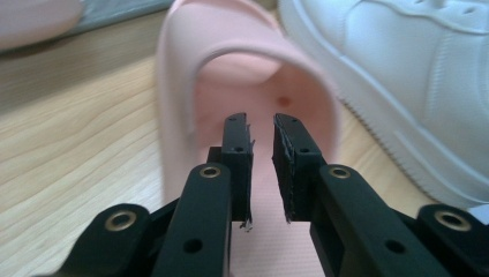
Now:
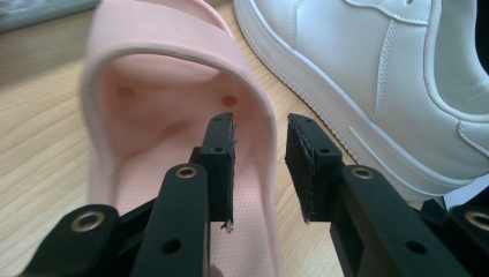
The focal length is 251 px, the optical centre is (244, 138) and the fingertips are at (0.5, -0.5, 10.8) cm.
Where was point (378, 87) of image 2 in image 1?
[430, 93]
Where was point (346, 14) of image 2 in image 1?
[398, 23]
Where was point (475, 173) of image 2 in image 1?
out of view
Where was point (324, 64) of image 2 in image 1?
[372, 70]
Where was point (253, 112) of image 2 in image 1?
[311, 112]
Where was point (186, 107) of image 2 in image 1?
[241, 107]
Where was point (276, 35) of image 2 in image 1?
[323, 41]
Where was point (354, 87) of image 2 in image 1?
[404, 93]
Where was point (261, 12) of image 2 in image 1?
[309, 18]
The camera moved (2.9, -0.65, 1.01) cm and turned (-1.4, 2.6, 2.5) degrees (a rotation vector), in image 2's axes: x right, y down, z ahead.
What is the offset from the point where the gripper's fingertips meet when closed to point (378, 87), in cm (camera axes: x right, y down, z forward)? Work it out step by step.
Same point in image 1: (430, 93)
Lens distortion: small
Without the rotation = (430, 93) rotated by (1.4, -2.6, -2.5) degrees = (412, 81)
Parallax in x = 412 - 378 = 34 px
Pixels from centre = 412 - 244 = 168 px
Depth = (focal length * move right - pixels from centre * move ahead) / parallax = (251 * 2.9 - 168 * 1.01) / 34 = (727.9 - 169.68) / 34 = 558.22 / 34 = 16.4 cm
Right of the camera = (x - centre x) * depth / focal length = (378 - 244) * 16.4 / 251 = 8.8 cm
Down from the camera = (y - centre y) * depth / focal length = (87 - 138) * 16.4 / 251 = -3.3 cm
Offset = (right, down, depth) - fingertips = (8.8, -3.3, 16.4) - (0.5, -0.5, 10.8) = (8.3, -2.8, 5.6) cm
Would the fingertips close on that exact spot? no
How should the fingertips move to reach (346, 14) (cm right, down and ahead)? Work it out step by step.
Same point in image 1: (398, 23)
Lens distortion: small
Without the rotation = (398, 23) rotated by (1.4, -2.6, -2.5) degrees = (379, 12)
Parallax in x = 379 - 346 = 33 px
Pixels from centre = 379 - 244 = 135 px
Depth = (focal length * move right - pixels from centre * move ahead) / parallax = (251 * 2.9 - 135 * 1.01) / 33 = (727.9 - 136.35) / 33 = 591.55 / 33 = 17.9 cm
Right of the camera = (x - centre x) * depth / focal length = (346 - 244) * 17.9 / 251 = 7.3 cm
Down from the camera = (y - centre y) * depth / focal length = (14 - 138) * 17.9 / 251 = -8.8 cm
Offset = (right, down, depth) - fingertips = (7.3, -8.8, 17.9) - (0.5, -0.5, 10.8) = (6.8, -8.3, 7.1) cm
Would the fingertips close on that exact spot? no
